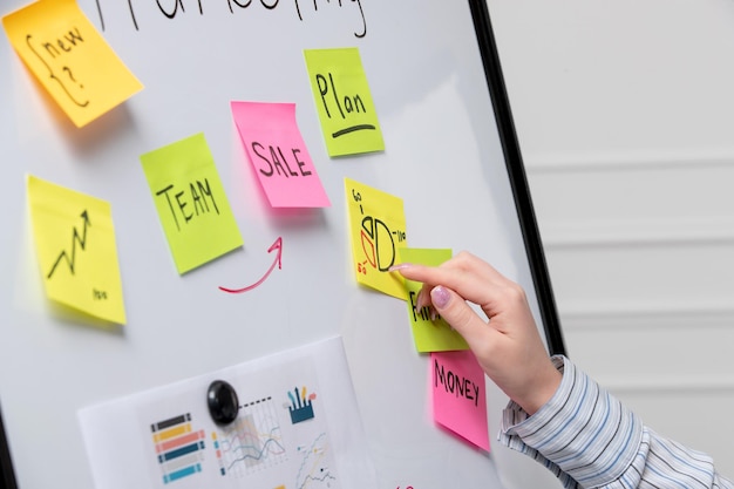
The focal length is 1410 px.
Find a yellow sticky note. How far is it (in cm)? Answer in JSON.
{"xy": [76, 250], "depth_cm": 77.6}
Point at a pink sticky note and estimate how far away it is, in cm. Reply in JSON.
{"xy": [279, 154], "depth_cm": 90.5}
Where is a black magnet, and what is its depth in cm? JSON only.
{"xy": [222, 402], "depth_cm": 82.3}
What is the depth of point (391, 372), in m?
0.955
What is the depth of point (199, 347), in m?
0.827
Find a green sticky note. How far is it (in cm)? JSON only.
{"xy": [191, 202], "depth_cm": 84.1}
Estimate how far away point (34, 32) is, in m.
0.780
